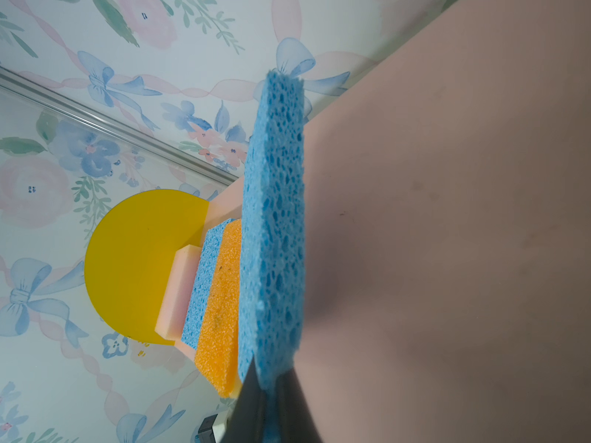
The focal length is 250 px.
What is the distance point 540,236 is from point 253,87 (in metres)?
0.46

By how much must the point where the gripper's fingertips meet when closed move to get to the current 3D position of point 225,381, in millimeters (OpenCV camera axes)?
(-34, 44, 59)

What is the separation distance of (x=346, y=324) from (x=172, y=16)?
17.98 inches

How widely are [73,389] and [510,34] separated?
0.79m

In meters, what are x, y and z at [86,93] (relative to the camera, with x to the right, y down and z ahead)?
(-0.479, -0.275, 0.521)

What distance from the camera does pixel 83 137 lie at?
0.57m

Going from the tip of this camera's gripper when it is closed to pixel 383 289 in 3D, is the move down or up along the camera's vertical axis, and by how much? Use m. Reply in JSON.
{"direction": "up", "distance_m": 0.023}

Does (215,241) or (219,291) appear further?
(215,241)

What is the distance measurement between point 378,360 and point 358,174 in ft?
0.28

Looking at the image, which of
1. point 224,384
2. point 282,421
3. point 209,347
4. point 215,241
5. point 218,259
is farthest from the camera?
point 215,241

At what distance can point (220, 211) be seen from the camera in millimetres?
330

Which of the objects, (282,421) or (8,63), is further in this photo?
(8,63)

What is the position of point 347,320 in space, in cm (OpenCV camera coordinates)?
(2.3, 4.4, 12.0)

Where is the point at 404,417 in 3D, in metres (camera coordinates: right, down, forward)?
(0.037, 0.063, 0.090)

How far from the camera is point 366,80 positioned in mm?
163

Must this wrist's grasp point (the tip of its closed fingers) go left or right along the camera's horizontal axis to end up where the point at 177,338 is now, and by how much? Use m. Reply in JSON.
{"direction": "left", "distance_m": 0.119}

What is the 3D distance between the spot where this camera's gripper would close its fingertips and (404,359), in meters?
0.05

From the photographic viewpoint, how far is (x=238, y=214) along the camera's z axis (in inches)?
10.80

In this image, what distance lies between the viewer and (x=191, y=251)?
0.29m

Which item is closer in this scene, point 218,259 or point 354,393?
point 354,393

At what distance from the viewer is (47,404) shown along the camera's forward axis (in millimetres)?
457

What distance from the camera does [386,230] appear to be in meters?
0.12

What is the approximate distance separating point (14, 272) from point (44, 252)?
0.06 meters

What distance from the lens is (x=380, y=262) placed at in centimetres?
11.5

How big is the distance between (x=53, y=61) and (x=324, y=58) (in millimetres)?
539

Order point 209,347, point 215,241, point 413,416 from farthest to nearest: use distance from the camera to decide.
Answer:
1. point 215,241
2. point 209,347
3. point 413,416

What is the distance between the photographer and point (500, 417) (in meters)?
0.07
